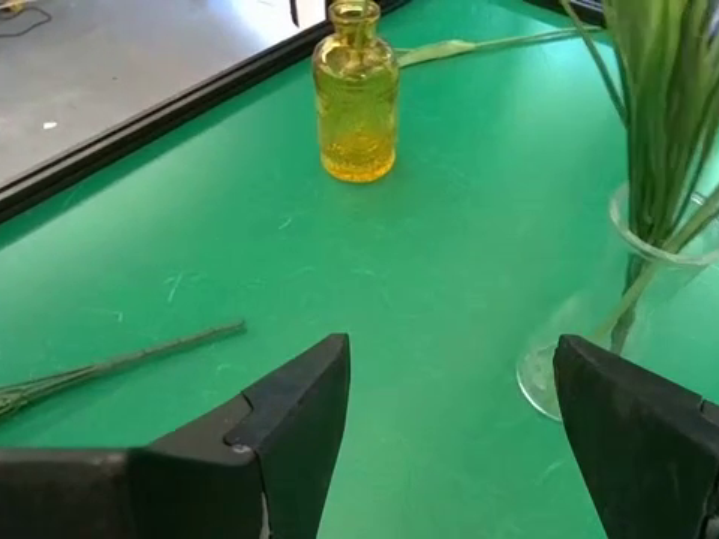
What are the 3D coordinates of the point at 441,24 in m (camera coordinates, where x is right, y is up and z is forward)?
(0.104, 0.309, 0.607)

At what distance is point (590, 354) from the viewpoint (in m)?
0.087

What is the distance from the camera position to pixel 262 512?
2.59 inches

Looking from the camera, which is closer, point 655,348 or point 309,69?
point 655,348

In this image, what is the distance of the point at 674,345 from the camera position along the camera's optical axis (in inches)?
12.32

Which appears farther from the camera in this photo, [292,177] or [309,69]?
[309,69]

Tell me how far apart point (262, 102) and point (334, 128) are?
0.152m

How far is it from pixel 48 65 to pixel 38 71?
6.5 cm

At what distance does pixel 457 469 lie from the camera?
0.269m

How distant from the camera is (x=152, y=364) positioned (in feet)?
1.037

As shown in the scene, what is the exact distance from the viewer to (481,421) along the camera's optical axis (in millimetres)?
285

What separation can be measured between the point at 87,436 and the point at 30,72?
277.6 cm

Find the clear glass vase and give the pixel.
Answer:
[647,300]

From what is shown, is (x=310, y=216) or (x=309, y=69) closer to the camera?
(x=310, y=216)

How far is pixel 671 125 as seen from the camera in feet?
0.548

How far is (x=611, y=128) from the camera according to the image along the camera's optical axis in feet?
1.532

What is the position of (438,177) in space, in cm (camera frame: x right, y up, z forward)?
(7.0, 8.1, 42.4)

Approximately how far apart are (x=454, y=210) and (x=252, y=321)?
7.24 inches
